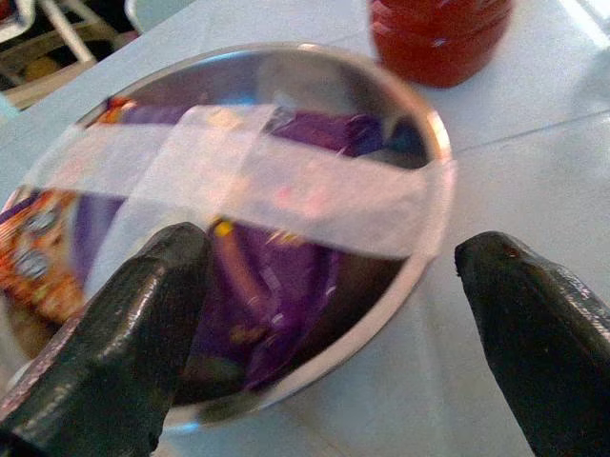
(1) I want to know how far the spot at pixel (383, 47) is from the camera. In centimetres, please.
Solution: approximately 18.5 centimetres
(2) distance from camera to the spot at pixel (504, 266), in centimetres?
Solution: approximately 7.7 centimetres
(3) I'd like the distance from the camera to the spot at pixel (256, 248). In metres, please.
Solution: approximately 0.116 metres
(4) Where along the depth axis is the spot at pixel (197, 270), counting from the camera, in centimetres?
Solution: approximately 8.5 centimetres
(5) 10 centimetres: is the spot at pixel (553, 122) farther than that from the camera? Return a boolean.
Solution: true
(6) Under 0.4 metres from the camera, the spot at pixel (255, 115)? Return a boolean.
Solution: true
